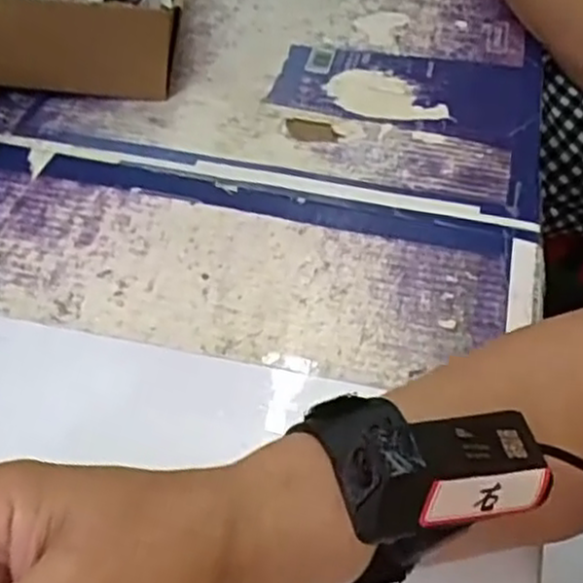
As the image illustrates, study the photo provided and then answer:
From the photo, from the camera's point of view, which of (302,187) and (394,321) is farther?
(302,187)

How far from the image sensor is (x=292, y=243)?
437 millimetres

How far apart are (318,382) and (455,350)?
76 mm

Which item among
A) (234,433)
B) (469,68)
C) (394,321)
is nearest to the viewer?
(234,433)

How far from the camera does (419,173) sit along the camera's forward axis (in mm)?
478

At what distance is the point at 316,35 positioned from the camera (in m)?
0.588

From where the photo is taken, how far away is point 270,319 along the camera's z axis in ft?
1.313

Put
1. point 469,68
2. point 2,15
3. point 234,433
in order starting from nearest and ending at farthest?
1. point 234,433
2. point 2,15
3. point 469,68

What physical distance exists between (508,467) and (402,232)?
0.230 m

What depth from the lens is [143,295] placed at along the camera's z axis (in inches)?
16.08

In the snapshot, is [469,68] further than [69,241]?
Yes

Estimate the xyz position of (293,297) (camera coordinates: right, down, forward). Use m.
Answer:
(0.002, 0.003, 0.409)

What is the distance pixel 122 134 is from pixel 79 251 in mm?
105

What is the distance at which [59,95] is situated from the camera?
52.0 cm

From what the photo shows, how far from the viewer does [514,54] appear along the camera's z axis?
0.572 metres

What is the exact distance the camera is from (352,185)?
18.54 inches

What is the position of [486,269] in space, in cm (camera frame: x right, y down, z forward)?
(11.1, -1.3, 42.4)

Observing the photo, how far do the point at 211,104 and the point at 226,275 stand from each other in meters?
0.160

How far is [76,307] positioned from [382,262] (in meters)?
0.170

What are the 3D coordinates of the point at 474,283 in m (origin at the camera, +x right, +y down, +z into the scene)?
(0.103, -0.004, 0.417)

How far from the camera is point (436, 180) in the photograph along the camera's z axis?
0.474 metres

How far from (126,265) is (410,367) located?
0.167 m

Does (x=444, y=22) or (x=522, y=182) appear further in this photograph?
(x=444, y=22)
